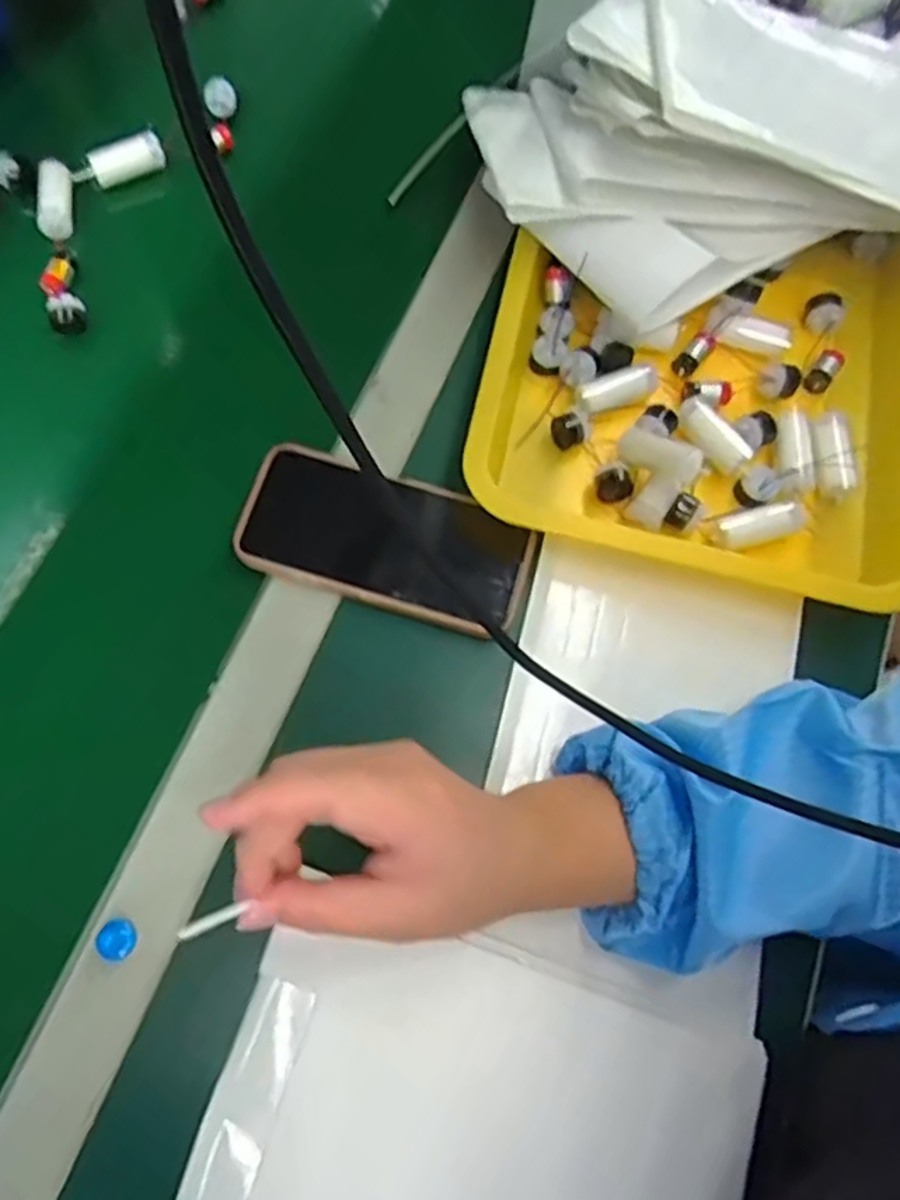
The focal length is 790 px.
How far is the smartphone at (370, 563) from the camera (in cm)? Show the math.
Opposite edges: (247, 498), (528, 584)
Actual size parallel to the image plane ≈ 16.5 cm
Size in pixels = √((528 − 247)² + (584 − 498)²) = 294 px
Distance from the camera = focal length × actual size / size in pixels = 790 × 16.5 / 294 = 44.3 cm
